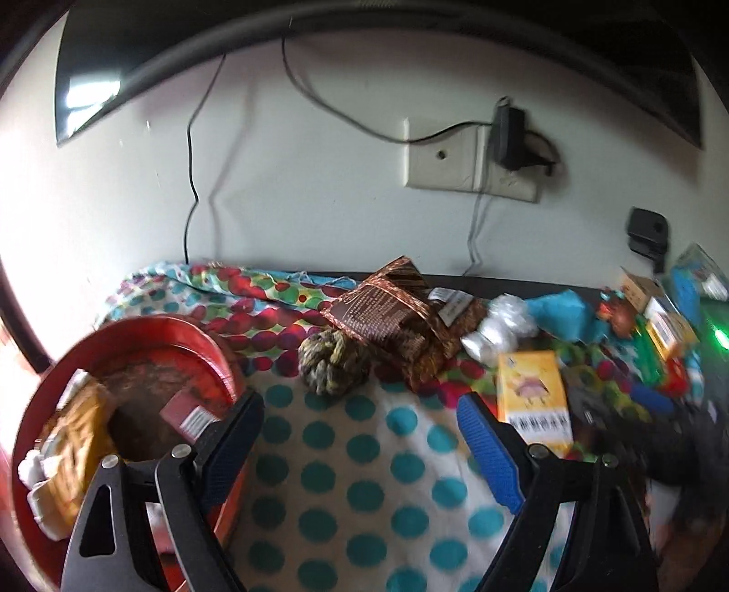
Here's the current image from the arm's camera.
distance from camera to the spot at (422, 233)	35 cm
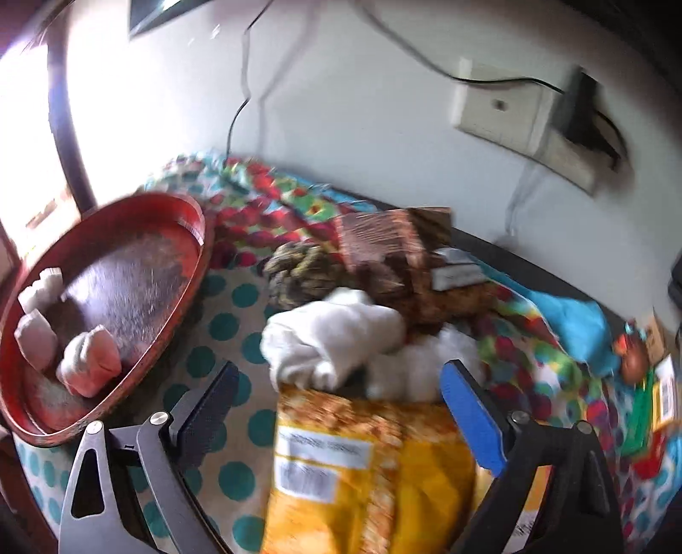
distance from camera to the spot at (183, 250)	24 cm
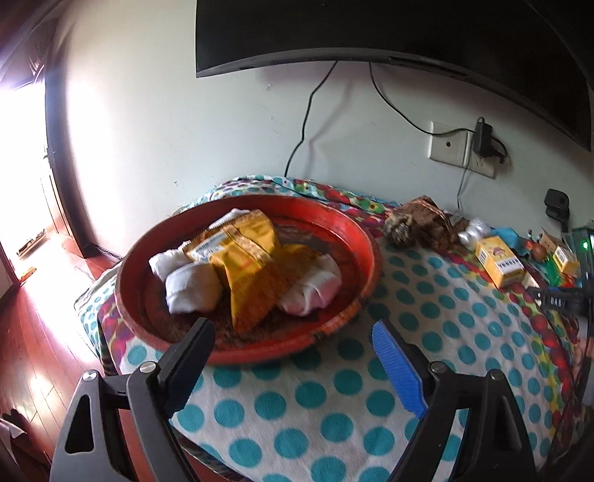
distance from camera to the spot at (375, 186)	48 cm
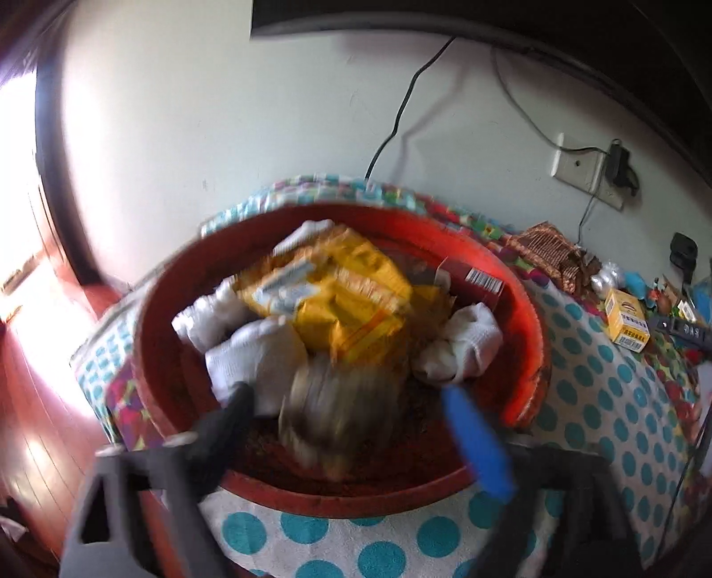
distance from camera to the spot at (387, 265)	19 cm
